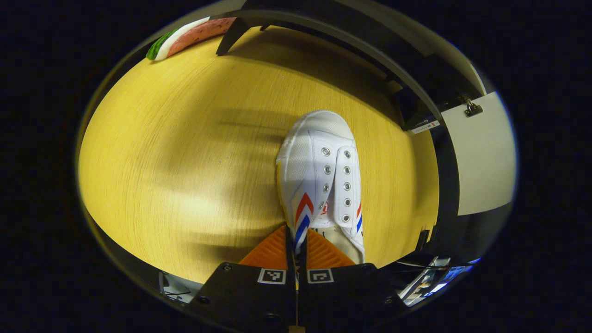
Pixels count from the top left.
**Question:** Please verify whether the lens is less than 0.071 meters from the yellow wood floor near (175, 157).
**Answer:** no

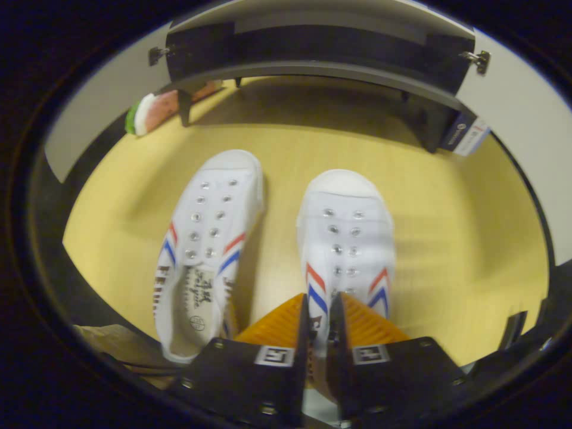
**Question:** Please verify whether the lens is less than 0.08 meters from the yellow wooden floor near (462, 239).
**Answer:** no

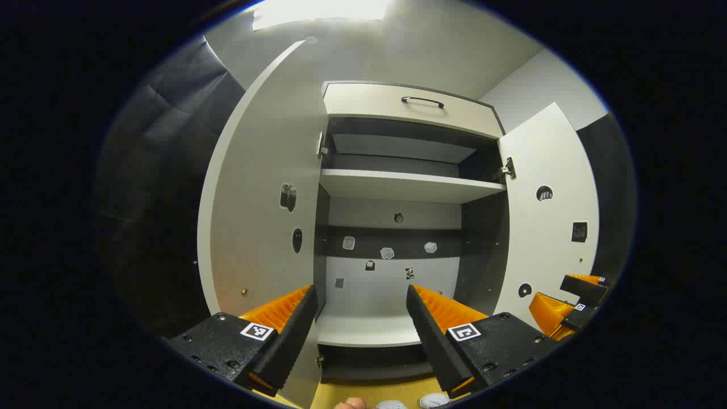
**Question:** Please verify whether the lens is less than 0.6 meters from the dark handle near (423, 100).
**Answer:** yes

